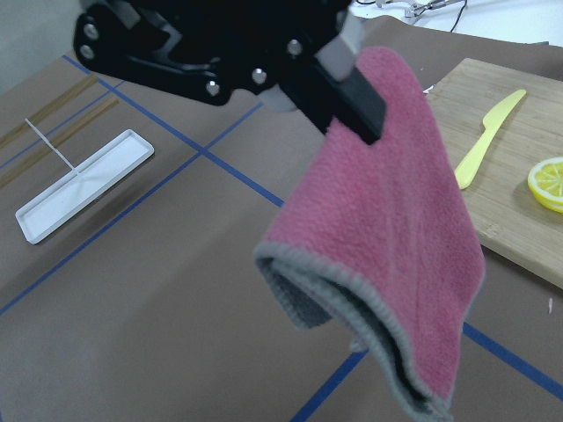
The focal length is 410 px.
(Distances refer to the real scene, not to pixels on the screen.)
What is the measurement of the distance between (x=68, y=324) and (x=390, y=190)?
0.48 metres

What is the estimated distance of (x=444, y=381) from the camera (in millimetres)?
185

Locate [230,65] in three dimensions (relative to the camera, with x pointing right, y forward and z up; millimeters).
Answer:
(-18, 141, 50)

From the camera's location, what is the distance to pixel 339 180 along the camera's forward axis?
0.15 meters

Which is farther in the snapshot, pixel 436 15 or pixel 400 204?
pixel 436 15

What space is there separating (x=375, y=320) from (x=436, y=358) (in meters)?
0.06

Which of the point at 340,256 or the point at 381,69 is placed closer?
the point at 340,256

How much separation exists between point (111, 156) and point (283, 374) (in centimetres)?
52.6

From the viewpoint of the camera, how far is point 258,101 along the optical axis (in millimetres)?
689

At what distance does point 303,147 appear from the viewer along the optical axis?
1.884 feet

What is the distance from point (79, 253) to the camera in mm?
583

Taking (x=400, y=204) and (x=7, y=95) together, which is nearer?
(x=400, y=204)

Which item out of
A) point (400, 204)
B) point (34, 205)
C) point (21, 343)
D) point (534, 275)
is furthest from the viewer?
point (34, 205)

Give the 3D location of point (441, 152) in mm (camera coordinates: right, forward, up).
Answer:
(77, 198, 28)

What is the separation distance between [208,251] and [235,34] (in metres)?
0.40

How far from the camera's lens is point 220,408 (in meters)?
0.38

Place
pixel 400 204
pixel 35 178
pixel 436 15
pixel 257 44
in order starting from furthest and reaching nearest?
1. pixel 436 15
2. pixel 35 178
3. pixel 400 204
4. pixel 257 44

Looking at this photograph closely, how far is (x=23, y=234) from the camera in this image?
2.167 ft

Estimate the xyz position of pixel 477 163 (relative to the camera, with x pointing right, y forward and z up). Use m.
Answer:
(0.208, 0.435, 0.049)

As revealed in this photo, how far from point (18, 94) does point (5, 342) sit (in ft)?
2.67

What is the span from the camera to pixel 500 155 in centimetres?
44.0

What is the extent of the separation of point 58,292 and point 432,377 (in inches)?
20.48

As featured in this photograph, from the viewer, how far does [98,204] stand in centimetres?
64.6
